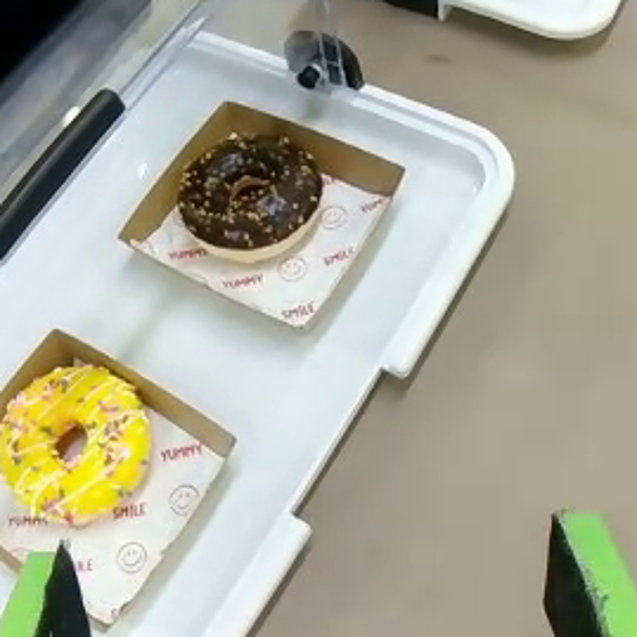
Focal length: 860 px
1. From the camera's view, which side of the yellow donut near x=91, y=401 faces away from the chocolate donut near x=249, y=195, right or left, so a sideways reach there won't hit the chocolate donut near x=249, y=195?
left
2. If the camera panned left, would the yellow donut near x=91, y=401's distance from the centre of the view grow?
no
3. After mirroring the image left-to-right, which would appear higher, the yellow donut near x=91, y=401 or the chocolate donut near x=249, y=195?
the chocolate donut
